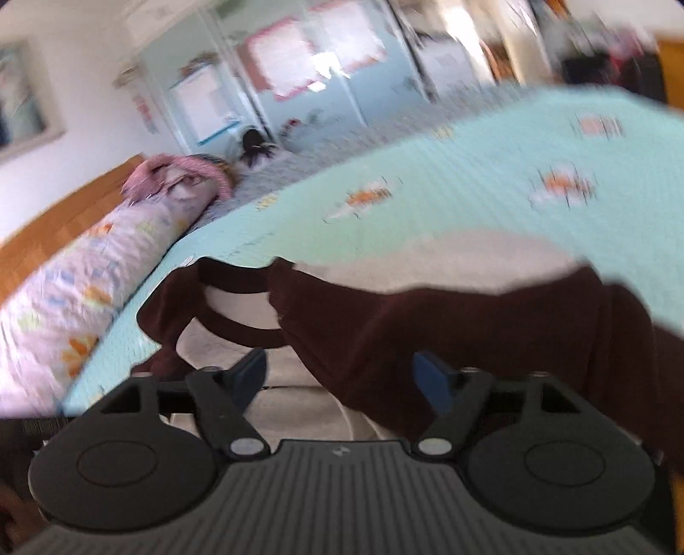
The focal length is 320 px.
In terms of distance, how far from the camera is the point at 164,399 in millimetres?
75

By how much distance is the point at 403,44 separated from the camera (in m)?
1.88

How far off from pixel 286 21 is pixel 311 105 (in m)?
0.73

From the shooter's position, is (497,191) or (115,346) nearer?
(497,191)

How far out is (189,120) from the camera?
2.17m

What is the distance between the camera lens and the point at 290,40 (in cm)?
186.0

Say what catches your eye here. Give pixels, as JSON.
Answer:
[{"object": "shirt", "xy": [449, 325]}]

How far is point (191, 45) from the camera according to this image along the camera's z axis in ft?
5.92

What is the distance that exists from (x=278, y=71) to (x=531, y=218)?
2.35 meters

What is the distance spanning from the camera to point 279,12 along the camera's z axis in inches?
67.61

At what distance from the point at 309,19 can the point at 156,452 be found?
8.567 feet

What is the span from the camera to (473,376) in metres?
0.09

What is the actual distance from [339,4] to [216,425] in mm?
2629

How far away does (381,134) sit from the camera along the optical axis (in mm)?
1121

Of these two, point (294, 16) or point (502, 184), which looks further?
point (294, 16)

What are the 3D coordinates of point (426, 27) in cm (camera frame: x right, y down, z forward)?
(68.9, -211.5, 199.9)

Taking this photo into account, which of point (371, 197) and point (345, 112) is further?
point (345, 112)

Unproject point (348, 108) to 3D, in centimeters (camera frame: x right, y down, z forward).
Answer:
(3.2, -129.7, 217.4)
